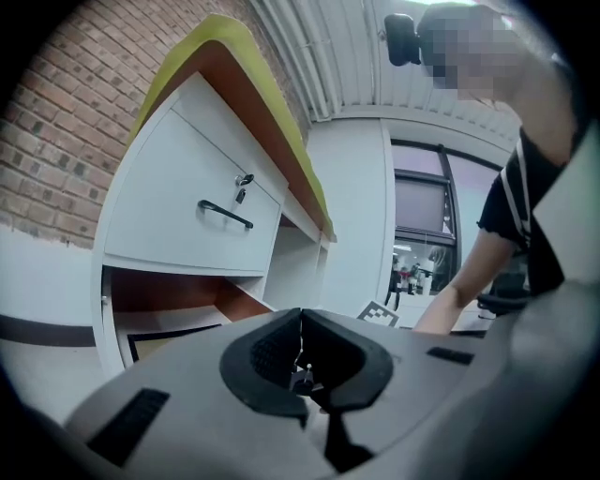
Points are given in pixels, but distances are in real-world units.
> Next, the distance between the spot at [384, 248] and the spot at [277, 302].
110 cm
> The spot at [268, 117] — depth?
19 cm
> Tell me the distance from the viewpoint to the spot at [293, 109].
136 cm
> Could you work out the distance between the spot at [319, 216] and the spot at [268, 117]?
45 cm
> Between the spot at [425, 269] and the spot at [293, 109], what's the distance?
246 cm
